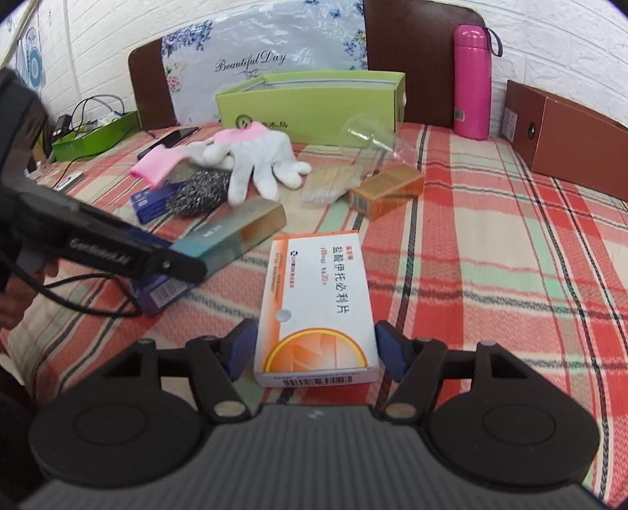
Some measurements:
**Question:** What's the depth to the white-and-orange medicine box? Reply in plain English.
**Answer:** The distance between the lens and the white-and-orange medicine box is 5.8 in.

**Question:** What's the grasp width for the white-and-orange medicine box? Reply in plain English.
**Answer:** A grasp on the white-and-orange medicine box requires a jaw opening of about 2.2 in.

